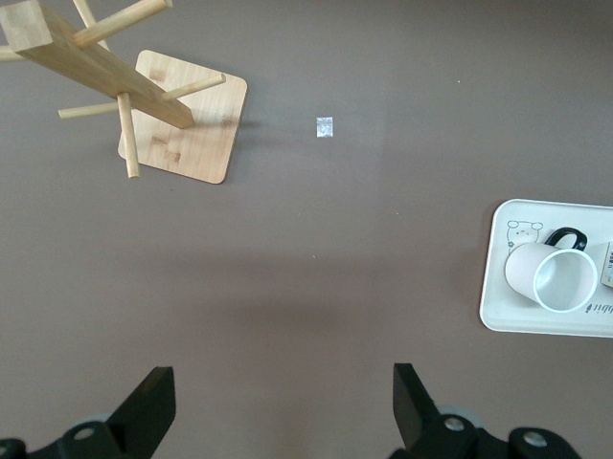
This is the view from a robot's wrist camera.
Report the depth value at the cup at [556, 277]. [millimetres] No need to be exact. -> 609 mm
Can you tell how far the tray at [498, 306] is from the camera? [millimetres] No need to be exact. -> 611 mm
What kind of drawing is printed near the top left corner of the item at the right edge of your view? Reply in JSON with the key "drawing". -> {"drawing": "cartoon animal outline"}
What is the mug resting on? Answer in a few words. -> A white tray
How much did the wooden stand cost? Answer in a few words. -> Can't tell from the photo
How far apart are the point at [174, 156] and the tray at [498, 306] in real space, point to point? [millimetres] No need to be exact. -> 570 mm
